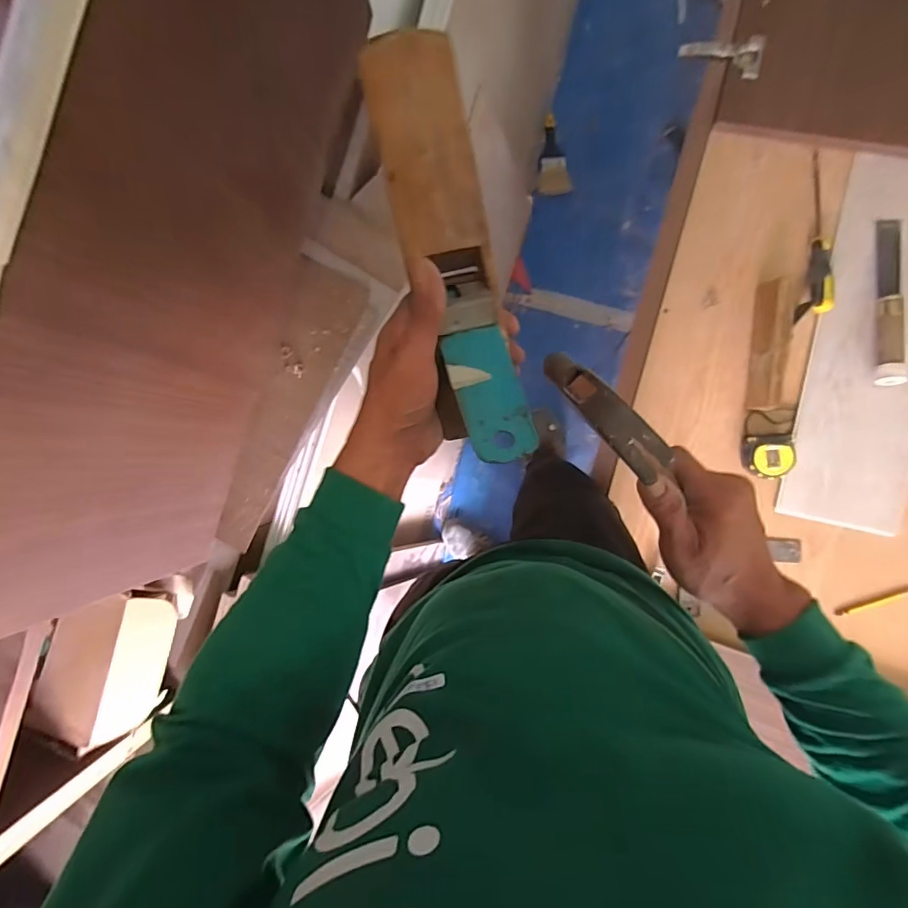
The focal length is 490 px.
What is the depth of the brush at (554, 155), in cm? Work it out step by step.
Edges: (552, 113), (543, 196)
Actual span across the view ≈ 23.8 cm
Span in the image = √((552 − 543)² + (196 − 113)²) = 83 px
Distance = focal length × actual span ÷ span in the image = 490 × 23.8 ÷ 83 = 140.5 cm
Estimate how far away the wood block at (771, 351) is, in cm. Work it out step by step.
Edges: (776, 278), (763, 409)
Actual span across the view ≈ 19.8 cm
Span in the image = √((776 − 763)² + (409 − 278)²) = 132 px
Distance = focal length × actual span ÷ span in the image = 490 × 19.8 ÷ 132 = 73.5 cm
